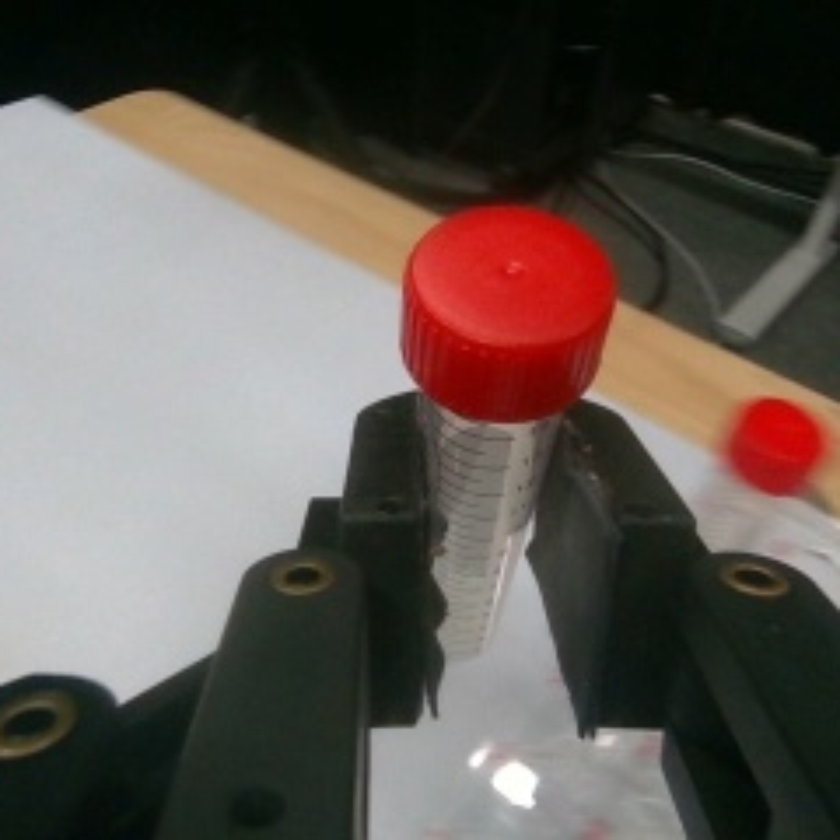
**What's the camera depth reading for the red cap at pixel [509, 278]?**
approx. 66mm

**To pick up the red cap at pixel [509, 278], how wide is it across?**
approx. 18mm

